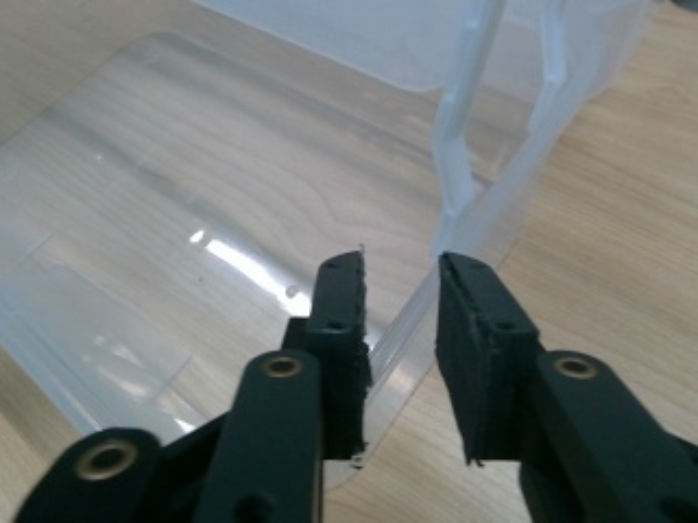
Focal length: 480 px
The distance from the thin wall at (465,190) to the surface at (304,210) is 84 mm.
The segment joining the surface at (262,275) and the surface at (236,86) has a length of 143 mm.
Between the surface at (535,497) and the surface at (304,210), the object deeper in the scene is the surface at (304,210).
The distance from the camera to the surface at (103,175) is 285 mm.
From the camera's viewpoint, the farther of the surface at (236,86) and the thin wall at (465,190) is the surface at (236,86).
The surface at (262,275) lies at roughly 236 mm from the camera.
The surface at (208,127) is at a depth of 292 mm.
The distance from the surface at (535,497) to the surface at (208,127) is 277 mm.
